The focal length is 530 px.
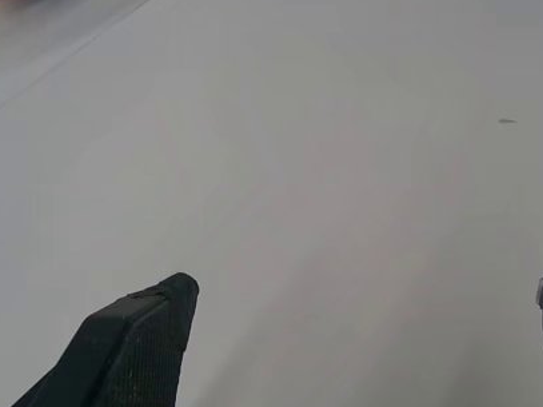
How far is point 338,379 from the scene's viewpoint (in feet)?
0.487

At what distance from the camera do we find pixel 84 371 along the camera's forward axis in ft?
0.218

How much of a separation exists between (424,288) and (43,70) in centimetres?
23.6

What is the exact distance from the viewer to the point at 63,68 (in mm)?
294

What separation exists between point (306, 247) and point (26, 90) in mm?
185

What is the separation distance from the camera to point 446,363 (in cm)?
14.3

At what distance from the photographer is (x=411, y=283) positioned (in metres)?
0.166

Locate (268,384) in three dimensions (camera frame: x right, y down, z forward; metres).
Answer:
(-0.001, 0.053, 0.151)

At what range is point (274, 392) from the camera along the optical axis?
0.149 m

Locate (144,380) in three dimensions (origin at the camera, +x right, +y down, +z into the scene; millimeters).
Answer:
(-18, 26, 76)

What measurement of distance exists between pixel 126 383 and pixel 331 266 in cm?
11.6

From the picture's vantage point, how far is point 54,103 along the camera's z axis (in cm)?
27.5

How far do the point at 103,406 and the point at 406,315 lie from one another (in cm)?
11.4

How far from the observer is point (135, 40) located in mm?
303

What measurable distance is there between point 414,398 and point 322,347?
3.2cm

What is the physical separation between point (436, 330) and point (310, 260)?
0.166 ft

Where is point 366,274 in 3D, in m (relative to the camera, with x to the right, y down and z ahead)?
(0.032, 0.024, 0.173)

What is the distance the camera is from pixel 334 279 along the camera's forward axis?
175 mm
